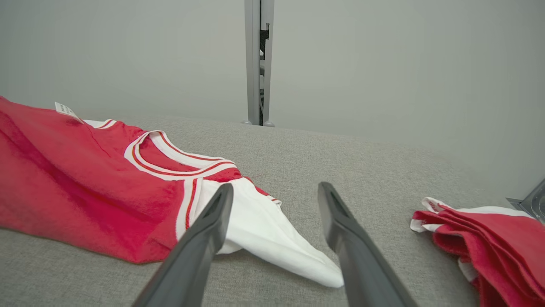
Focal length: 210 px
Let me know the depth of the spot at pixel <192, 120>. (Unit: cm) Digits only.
39.2

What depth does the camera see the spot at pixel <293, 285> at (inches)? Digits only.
6.2

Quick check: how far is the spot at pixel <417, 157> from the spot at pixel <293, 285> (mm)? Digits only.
295

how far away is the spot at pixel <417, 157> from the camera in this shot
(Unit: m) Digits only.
0.334

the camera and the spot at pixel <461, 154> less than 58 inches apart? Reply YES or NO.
YES

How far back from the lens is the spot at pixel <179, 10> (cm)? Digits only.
52.3

